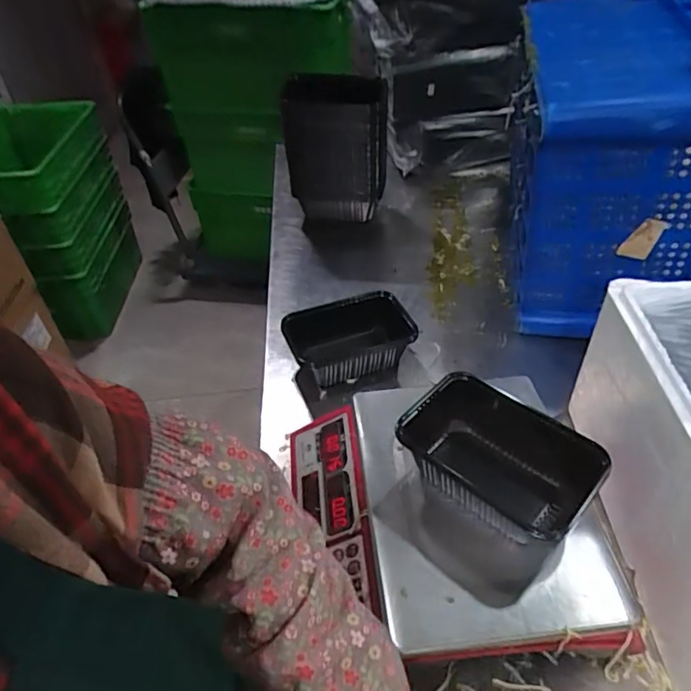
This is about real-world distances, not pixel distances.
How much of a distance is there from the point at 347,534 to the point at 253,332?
165.0cm

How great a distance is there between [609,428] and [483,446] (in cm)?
16.8

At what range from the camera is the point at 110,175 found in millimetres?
2109

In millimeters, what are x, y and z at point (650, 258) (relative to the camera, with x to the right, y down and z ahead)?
(424, -122, 775)

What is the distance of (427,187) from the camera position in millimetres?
1281

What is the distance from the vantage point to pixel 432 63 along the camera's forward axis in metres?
1.213

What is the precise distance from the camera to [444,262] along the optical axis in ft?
3.422

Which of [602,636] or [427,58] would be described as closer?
[602,636]

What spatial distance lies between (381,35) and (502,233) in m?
0.462

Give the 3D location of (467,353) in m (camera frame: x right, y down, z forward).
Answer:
(0.197, 0.013, 0.901)

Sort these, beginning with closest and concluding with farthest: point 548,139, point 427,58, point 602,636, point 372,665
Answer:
1. point 372,665
2. point 602,636
3. point 548,139
4. point 427,58

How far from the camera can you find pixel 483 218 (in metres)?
1.213

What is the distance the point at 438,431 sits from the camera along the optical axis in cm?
61.1

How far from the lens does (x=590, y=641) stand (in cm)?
49.4

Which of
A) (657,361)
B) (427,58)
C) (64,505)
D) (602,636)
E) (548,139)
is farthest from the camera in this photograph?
(427,58)

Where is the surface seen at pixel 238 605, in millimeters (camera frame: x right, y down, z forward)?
(-70, 170, 363)

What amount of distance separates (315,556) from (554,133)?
1.872 ft

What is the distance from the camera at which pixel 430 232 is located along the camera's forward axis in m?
1.141

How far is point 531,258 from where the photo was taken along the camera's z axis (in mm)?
823

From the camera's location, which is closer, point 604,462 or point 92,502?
point 92,502

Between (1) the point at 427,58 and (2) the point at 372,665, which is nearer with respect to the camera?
(2) the point at 372,665

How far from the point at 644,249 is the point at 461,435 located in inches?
15.54

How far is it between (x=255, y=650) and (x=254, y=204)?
175.2 centimetres
